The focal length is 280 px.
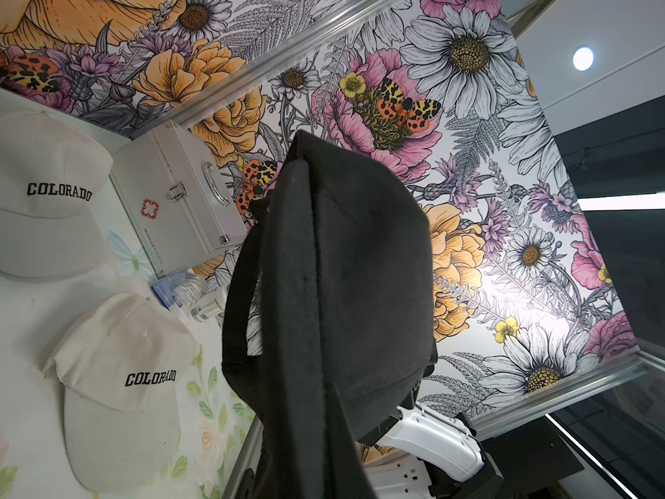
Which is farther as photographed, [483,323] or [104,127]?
[483,323]

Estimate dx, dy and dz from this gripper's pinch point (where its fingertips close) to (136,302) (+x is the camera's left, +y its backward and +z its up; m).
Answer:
(0.279, -0.295, -0.024)

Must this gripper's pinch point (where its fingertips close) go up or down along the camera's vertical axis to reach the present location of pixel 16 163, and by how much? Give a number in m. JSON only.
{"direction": "up", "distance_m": 0.147}

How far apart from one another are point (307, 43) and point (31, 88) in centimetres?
55.2

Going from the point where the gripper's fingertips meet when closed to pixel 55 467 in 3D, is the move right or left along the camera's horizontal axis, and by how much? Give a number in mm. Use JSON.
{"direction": "left", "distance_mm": 286}

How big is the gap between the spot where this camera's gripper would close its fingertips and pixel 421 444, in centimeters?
40.7

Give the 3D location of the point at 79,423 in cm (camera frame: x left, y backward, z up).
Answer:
(29.2, -31.2, -18.7)

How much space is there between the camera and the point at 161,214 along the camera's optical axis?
1.762ft

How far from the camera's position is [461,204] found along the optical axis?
0.732 meters

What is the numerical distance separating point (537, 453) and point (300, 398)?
1027 millimetres

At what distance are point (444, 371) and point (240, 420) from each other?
533 mm

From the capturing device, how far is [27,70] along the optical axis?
0.405 metres

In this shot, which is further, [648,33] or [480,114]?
[648,33]

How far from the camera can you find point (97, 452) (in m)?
0.320

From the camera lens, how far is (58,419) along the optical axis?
0.303 meters

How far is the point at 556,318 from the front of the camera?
760mm

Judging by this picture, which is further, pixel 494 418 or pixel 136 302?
pixel 494 418

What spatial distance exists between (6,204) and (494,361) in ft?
3.276

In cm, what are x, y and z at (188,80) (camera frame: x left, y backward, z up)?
(33.1, -61.5, 36.3)

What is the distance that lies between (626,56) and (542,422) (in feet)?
5.831

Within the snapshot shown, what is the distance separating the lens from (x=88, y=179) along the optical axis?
0.398 meters

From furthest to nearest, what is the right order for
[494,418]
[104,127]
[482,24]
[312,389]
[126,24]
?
1. [494,418]
2. [482,24]
3. [104,127]
4. [126,24]
5. [312,389]

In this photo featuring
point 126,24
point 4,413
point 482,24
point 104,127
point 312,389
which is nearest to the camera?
point 312,389

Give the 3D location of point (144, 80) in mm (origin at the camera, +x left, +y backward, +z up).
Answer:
(388, -548, 327)

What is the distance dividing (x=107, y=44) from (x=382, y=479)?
2.669 feet

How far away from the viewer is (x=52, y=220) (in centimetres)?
36.5

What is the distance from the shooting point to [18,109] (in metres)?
0.334
